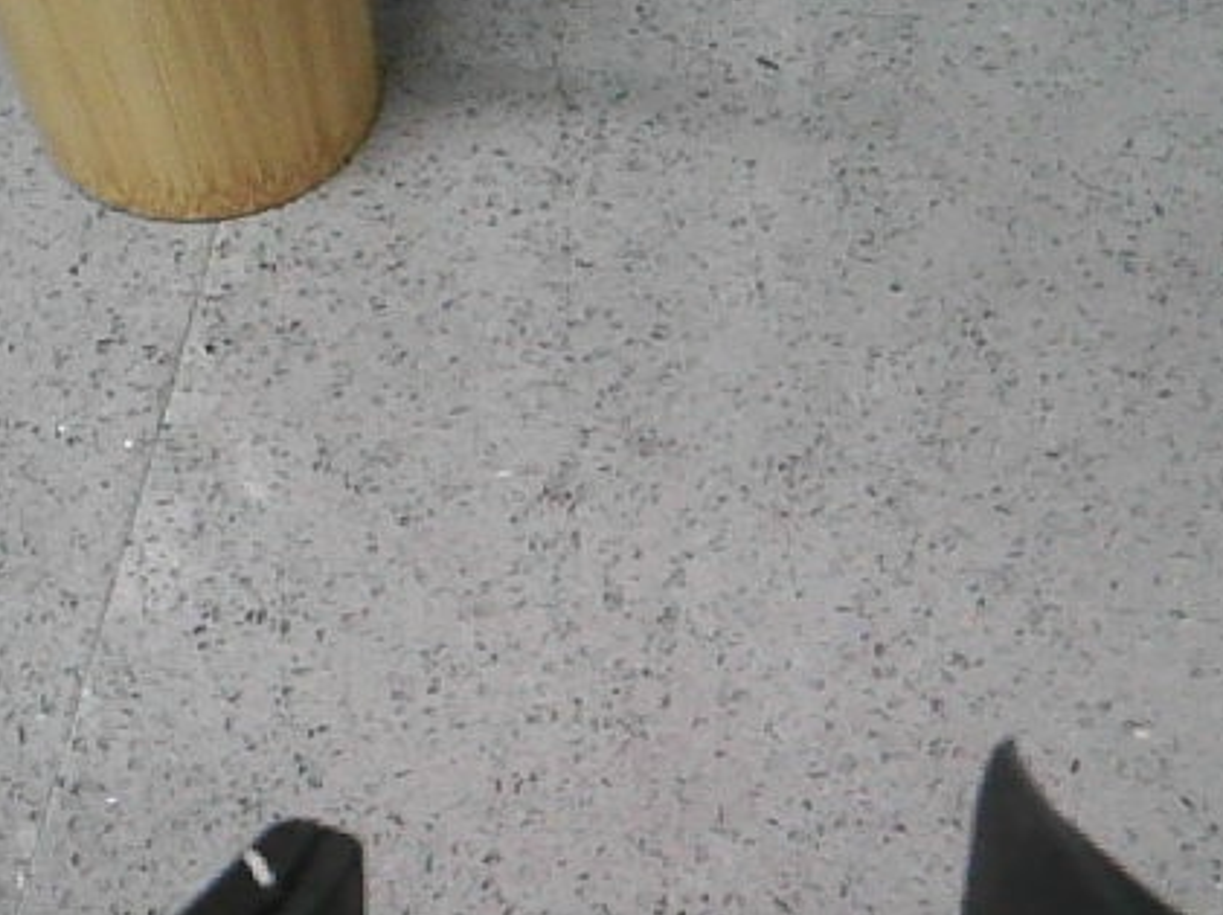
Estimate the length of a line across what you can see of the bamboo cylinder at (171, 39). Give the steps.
Actual size ≈ 7.6 cm
Edge pixels: (1, 39), (370, 39)
Size in pixels = 370 - 1 = 369 px
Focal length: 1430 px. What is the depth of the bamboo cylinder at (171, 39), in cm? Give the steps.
Depth = focal length × actual size / size in pixels = 1430 × 7.6 / 369 = 29.5 cm
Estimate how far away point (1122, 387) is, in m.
0.310
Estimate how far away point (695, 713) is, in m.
0.270
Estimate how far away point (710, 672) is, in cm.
27.5
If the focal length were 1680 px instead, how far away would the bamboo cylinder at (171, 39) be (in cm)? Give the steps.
Depth = focal length × actual size / size in pixels = 1680 × 7.6 / 369 = 34.6 cm
